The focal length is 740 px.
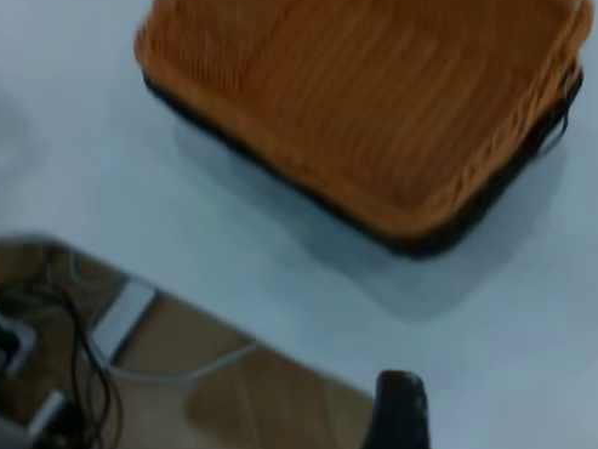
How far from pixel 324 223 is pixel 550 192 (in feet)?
0.588

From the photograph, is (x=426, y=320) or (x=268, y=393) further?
(x=268, y=393)

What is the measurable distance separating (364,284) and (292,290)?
0.056 meters

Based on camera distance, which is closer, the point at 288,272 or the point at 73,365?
the point at 288,272

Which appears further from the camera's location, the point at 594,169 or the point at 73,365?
the point at 73,365

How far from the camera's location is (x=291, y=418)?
1.295 m

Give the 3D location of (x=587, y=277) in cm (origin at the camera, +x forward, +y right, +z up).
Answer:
(53.9, 21.3, -3.9)

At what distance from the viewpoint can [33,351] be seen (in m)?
1.434

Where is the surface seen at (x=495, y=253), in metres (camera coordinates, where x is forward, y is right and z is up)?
(0.559, 0.150, -0.022)

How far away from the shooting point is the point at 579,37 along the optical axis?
1.377ft

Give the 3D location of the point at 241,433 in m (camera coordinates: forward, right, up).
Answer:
(1.299, -0.099, -0.366)

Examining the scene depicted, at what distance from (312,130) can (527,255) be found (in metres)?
0.190

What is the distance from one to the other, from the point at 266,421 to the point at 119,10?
0.803 m

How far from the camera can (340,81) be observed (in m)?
0.583

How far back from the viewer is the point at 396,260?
0.569 m

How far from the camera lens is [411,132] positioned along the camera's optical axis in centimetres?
54.0

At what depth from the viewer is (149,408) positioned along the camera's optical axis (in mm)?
1347

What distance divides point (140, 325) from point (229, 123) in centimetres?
98.2

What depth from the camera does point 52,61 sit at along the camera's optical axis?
2.352 feet

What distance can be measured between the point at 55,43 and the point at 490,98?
0.430 metres

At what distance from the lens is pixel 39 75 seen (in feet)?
2.332
